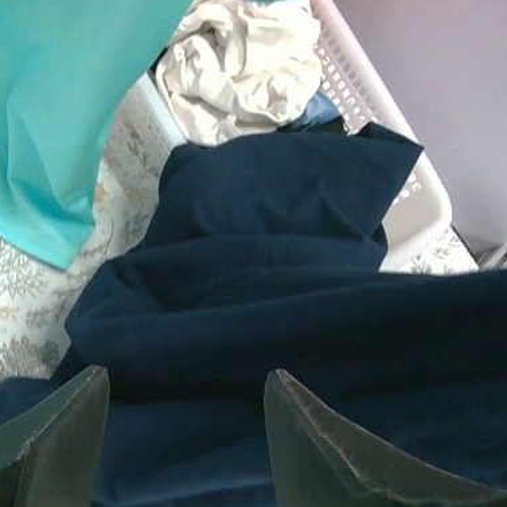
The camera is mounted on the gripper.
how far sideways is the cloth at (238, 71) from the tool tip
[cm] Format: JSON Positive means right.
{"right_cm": 4.8}
